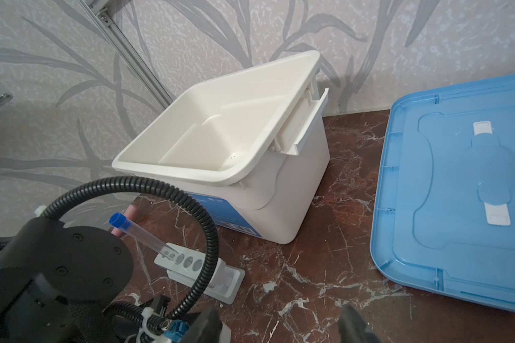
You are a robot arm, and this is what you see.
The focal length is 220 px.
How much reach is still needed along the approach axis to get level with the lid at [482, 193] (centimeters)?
17.1
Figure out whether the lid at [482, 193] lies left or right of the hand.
right
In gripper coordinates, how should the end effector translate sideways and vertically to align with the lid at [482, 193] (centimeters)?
right 24.9; down 3.9
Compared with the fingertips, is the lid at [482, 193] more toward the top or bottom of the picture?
top
